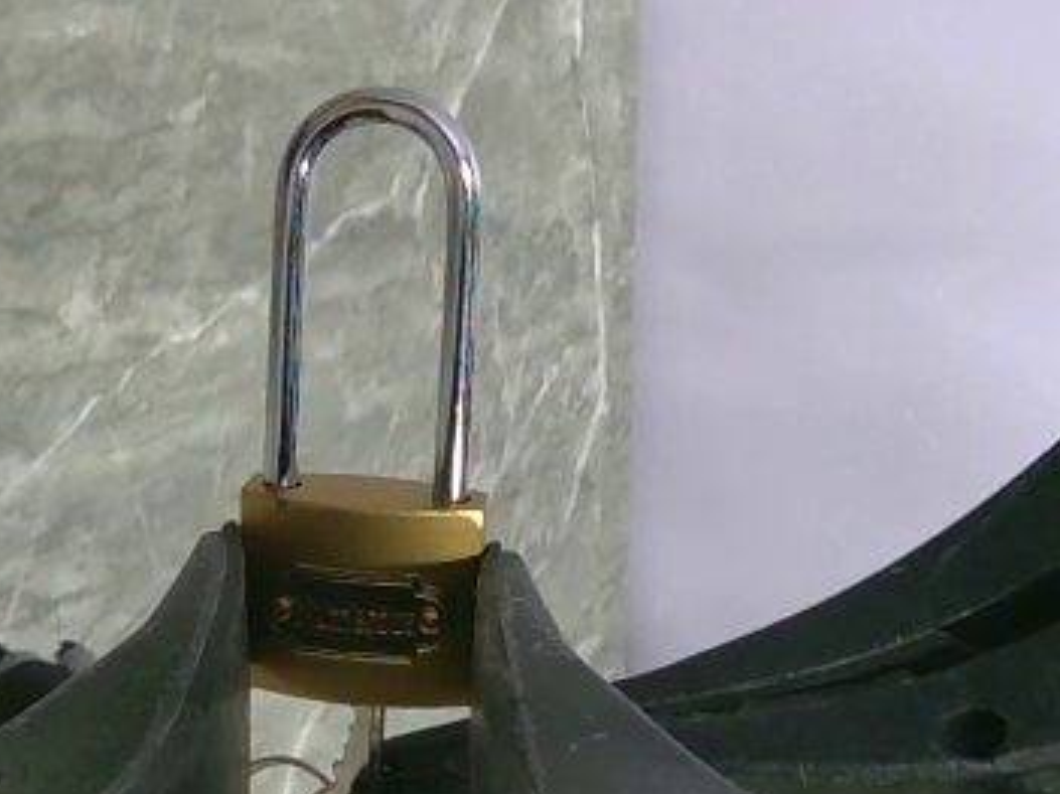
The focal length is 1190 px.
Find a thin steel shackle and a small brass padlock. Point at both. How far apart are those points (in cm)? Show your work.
Thin steel shackle: at (369, 107), depth ≈ 13.5 cm
Small brass padlock: at (363, 563), depth ≈ 14.0 cm
Gap across the image ≈ 5.3 cm
Depth gap = 14.0 − 13.5 = 0.5 cm
Total distance = √(gap across the image² + depth gap²) = √(5.3² + 0.5²) = 5.3 cm
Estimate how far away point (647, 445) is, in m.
0.69
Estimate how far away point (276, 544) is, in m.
0.14
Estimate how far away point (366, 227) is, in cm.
46.5
